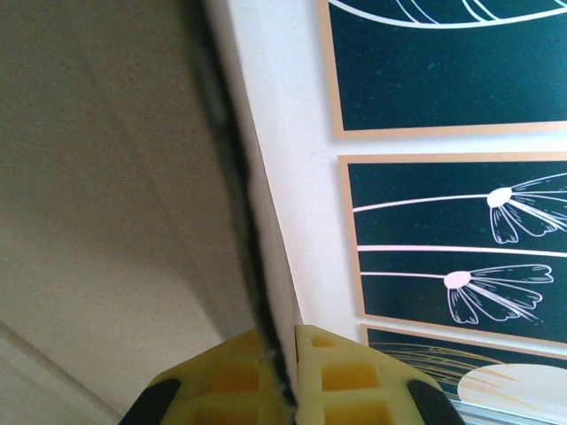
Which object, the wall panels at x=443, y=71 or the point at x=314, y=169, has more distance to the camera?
the point at x=314, y=169

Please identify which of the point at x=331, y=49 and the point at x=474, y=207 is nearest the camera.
the point at x=331, y=49

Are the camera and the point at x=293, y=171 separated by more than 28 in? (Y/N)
N

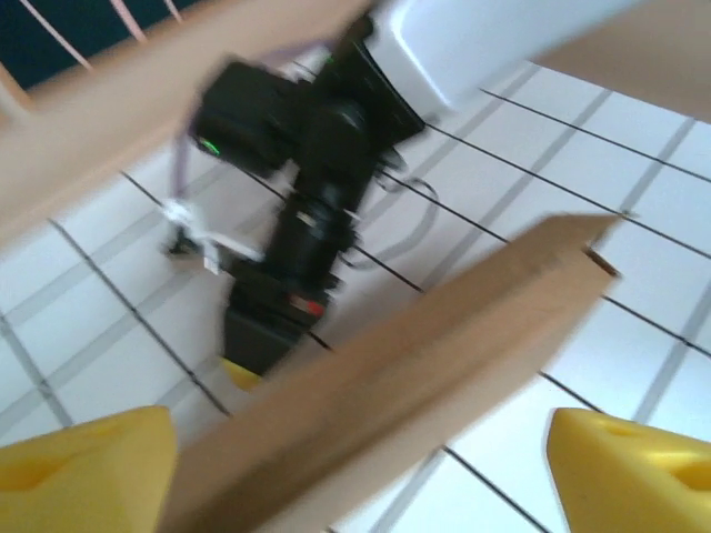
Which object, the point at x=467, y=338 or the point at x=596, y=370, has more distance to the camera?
the point at x=596, y=370

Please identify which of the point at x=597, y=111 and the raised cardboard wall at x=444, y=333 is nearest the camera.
the raised cardboard wall at x=444, y=333

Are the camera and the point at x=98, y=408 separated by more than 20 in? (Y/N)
N

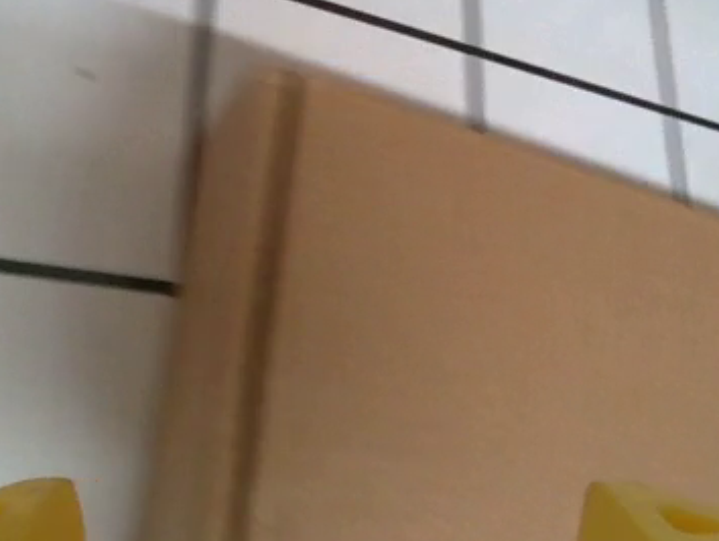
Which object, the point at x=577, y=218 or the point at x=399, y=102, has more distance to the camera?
the point at x=399, y=102

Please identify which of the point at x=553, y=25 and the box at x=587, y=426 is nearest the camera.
the box at x=587, y=426

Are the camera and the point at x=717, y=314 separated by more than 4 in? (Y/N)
Y

